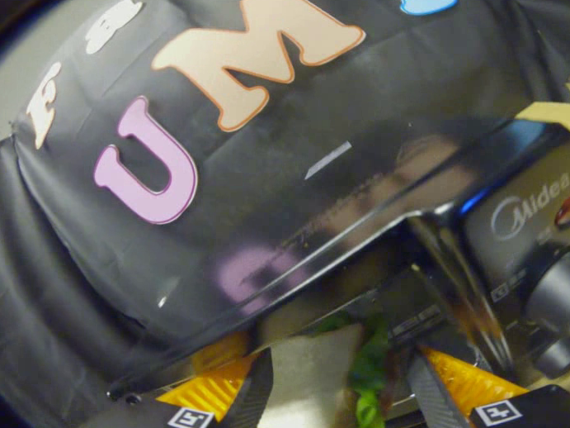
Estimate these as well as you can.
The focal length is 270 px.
(1) Which is further into the scene, the spot at pixel (234,158) or the spot at pixel (378,58)?
Solution: The spot at pixel (234,158)
(2) Which is further off, the spot at pixel (285,57) or the spot at pixel (176,162)?
Solution: The spot at pixel (176,162)
(3) Give the depth of the spot at pixel (346,100) relative to the camera.
Solution: 46.9 cm
(4) The spot at pixel (157,109) or the spot at pixel (382,83): which one is farther away from the camera?
Solution: The spot at pixel (157,109)
